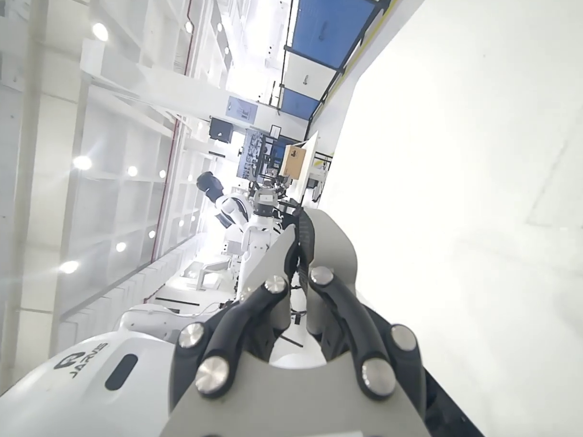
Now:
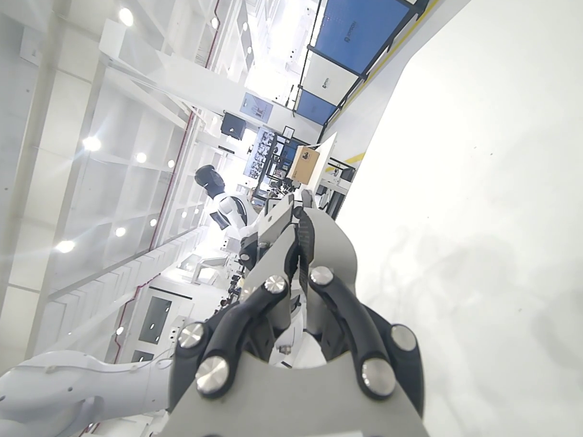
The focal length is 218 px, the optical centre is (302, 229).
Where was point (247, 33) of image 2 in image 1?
[222, 33]
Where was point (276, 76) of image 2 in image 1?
[256, 75]
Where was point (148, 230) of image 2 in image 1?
[148, 243]
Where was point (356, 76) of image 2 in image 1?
[334, 71]
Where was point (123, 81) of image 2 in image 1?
[107, 98]
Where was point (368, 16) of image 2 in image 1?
[336, 14]
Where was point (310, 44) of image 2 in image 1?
[287, 43]
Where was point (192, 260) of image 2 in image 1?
[195, 267]
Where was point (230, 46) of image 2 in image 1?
[207, 48]
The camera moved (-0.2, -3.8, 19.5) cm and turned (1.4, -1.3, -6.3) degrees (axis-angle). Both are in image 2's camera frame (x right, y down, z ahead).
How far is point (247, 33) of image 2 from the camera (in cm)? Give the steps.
In image 1: (222, 33)
Lens distortion: small
Without the rotation = (222, 33) rotated by (-1.4, 1.3, 6.3) degrees = (250, 37)
Parallax in y = 37 - 33 = 4 px, too small to triangulate
Estimated depth ≈ 484.1 cm
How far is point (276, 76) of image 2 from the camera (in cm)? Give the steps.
In image 1: (256, 75)
Lens distortion: small
Without the rotation = (256, 75) rotated by (-1.4, 1.3, 6.3) degrees = (278, 80)
Parallax in y = 80 - 76 = 4 px, too small to triangulate
Estimated depth ≈ 505.6 cm
